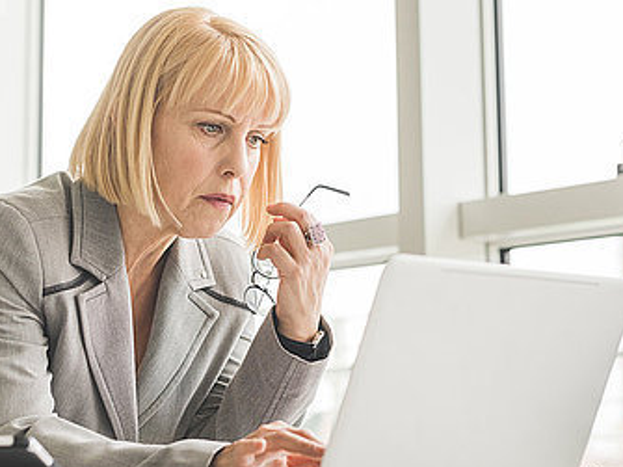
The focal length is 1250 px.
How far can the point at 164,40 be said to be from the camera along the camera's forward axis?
62.0 inches

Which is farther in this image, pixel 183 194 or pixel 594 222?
pixel 594 222

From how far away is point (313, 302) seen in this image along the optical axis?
1494 millimetres

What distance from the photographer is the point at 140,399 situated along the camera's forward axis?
156 centimetres

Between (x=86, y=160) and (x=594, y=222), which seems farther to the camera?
(x=594, y=222)

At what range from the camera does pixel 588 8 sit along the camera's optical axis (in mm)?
2177

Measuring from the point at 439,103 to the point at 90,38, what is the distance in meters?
1.42

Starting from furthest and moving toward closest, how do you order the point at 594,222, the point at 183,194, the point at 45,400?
the point at 594,222 → the point at 183,194 → the point at 45,400

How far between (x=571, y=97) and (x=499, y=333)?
4.20 ft

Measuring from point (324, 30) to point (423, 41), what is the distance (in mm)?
455

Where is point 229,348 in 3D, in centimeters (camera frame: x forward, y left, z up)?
(164, 11, -15)

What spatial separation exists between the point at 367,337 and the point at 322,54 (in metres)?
1.77

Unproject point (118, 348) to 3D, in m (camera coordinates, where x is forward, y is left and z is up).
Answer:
(1.46, 0.23, -0.14)

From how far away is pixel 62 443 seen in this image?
1.18m

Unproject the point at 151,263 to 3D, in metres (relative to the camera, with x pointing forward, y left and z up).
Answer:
(1.63, 0.21, -0.04)

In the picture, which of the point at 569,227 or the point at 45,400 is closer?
the point at 45,400

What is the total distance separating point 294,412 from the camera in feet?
5.04

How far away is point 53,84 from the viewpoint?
3.42 metres

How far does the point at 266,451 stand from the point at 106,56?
2.33 m

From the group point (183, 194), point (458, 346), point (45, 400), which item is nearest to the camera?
point (458, 346)

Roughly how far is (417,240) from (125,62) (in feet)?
2.47

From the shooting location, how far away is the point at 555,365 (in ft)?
3.41

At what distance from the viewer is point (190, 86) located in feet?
5.04
